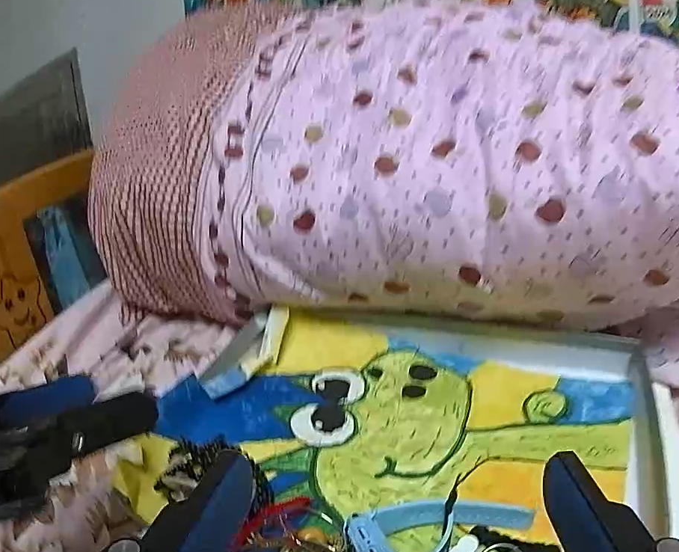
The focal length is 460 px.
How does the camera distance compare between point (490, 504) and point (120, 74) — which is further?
point (120, 74)

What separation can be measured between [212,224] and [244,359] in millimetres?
128

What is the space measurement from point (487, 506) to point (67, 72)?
1.661 meters

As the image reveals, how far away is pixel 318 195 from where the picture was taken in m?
0.364

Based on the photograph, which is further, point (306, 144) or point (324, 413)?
point (306, 144)

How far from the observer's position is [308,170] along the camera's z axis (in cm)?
38.1

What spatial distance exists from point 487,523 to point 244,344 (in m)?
0.272

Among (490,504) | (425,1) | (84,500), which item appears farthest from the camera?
(425,1)

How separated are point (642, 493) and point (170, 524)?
11.06 inches

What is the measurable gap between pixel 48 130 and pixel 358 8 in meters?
1.413

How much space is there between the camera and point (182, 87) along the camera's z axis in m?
0.482

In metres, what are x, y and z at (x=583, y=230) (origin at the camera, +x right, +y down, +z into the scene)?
(0.153, -0.033, 0.263)

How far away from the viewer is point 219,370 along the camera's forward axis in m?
0.392

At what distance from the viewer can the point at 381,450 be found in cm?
31.1

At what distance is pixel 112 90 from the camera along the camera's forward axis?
1.230 m

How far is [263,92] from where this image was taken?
42.7 centimetres

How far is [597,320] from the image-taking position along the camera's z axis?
1.045ft

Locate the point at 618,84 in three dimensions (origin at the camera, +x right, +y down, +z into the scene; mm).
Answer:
(206, -156, 285)

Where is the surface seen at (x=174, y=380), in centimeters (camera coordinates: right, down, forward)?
(-16.7, 9.9, 43.1)

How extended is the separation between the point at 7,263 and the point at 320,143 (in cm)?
44.4

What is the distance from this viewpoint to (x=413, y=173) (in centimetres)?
32.5

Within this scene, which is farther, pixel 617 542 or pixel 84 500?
pixel 84 500

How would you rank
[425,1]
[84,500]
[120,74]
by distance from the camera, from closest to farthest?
[84,500]
[425,1]
[120,74]
